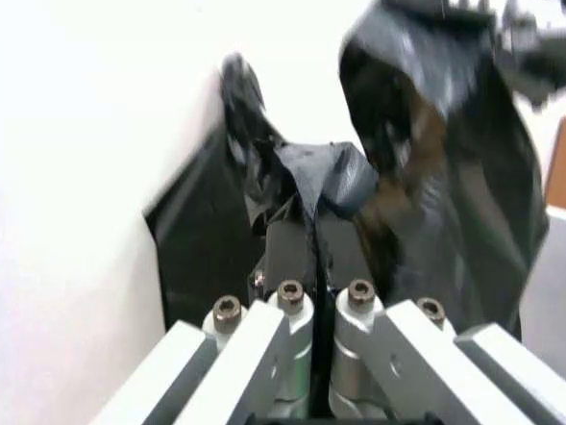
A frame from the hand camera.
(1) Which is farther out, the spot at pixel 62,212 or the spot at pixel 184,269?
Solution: the spot at pixel 184,269
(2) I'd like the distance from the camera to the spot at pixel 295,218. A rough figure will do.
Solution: approximately 13cm
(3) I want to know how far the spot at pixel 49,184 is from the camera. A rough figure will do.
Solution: approximately 38cm
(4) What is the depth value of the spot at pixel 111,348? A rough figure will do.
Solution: approximately 46cm
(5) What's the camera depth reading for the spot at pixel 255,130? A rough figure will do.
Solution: approximately 49cm
